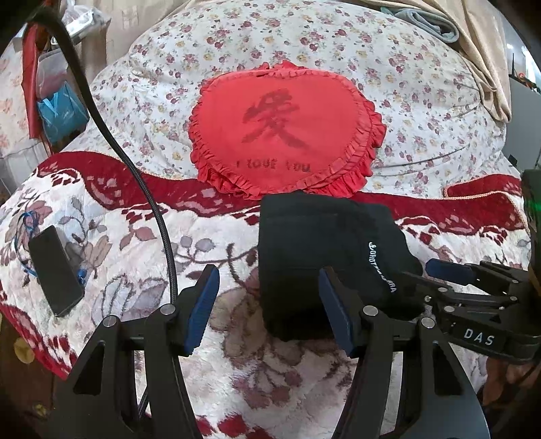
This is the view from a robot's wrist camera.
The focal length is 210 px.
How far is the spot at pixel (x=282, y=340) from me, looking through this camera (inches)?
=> It's 7.1 in away.
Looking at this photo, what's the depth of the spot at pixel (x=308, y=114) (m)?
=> It's 0.348 m away.
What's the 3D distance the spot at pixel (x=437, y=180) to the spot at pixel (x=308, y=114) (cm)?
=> Looks like 43.6 cm.
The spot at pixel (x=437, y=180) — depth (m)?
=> 0.450 m.
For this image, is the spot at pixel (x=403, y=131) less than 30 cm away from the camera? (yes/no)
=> No
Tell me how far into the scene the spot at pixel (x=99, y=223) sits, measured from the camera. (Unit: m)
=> Close to 0.327 m.
